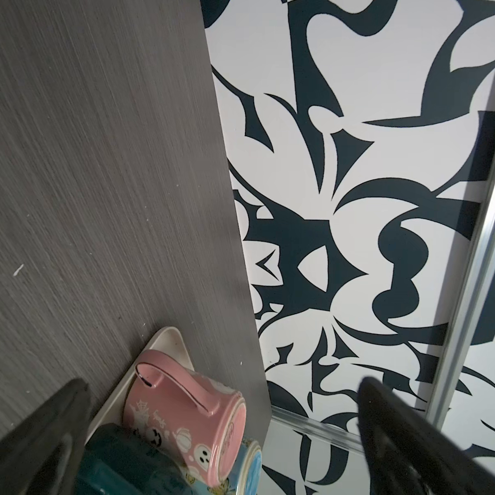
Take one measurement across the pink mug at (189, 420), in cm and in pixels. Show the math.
True span ≈ 14.0 cm
Opposite edges: (130, 390), (239, 446)
Apparent span = √((239 - 130)² + (446 - 390)²) = 123 px
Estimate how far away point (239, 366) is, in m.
0.638
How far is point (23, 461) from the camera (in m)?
0.067
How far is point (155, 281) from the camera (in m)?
0.357
